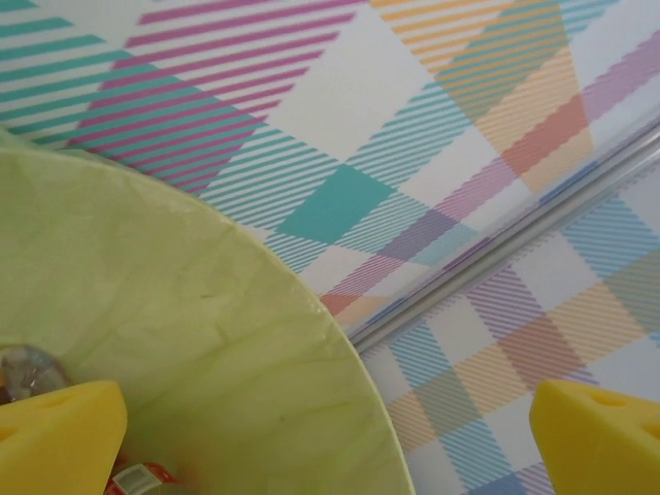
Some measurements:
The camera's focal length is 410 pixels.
(1) In a NumPy image array indexed as img[row, col] with row 0 at the top, is the row index of the liner at pixel (176, 310) larger than that of the red-labelled bottle at pixel (139, 480)?
Solution: no
(2) Treating the picture as a map oriented with north at the top, which is further south: the red-labelled bottle at pixel (139, 480) or the liner at pixel (176, 310)?
Solution: the red-labelled bottle
